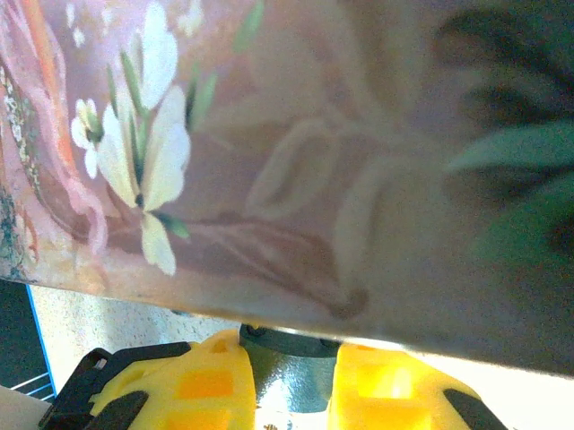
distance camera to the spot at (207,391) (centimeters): 6.3
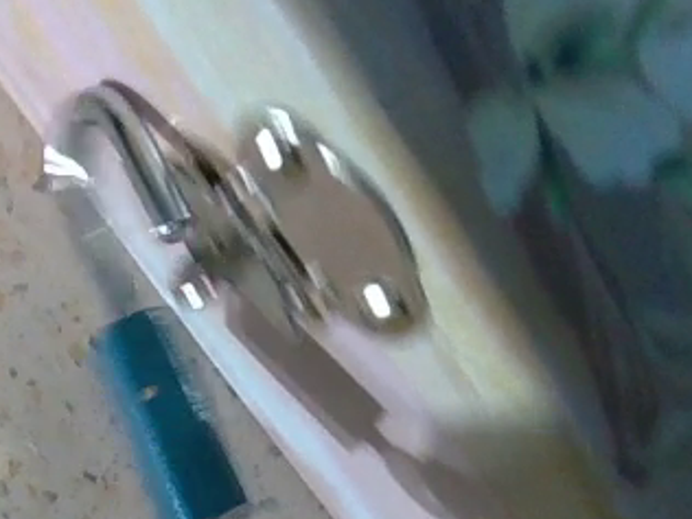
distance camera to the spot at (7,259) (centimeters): 13.0
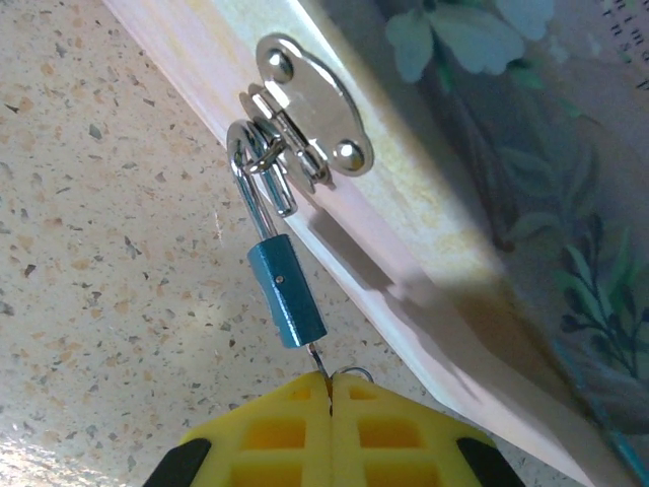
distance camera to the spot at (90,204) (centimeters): 11.3
